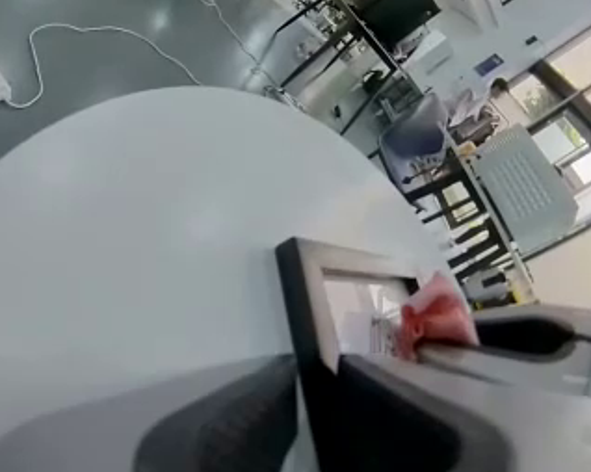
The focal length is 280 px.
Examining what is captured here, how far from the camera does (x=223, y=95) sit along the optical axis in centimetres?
16.5

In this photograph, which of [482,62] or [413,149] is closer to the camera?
[413,149]

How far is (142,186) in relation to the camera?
105 mm

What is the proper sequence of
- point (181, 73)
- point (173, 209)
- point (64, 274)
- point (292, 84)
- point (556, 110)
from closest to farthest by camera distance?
point (64, 274) < point (173, 209) < point (181, 73) < point (292, 84) < point (556, 110)

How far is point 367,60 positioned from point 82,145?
17.786 feet

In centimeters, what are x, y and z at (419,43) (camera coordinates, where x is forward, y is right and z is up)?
(192.5, 103.9, 163.5)

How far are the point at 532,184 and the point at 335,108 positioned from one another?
2018 mm

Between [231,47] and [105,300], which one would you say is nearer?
[105,300]

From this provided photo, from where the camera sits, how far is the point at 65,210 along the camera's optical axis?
80 millimetres

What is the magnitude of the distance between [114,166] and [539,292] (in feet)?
13.34

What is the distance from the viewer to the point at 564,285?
2.50 meters

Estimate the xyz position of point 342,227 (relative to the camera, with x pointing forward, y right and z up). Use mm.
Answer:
(205, 35, 6)

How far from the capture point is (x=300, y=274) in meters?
0.14

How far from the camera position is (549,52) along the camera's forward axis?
287.0 centimetres

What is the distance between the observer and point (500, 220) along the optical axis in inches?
34.51

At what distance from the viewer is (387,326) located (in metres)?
0.18

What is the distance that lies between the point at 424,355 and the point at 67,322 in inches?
6.89

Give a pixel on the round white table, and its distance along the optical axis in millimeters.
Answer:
(62, 244), 77 millimeters
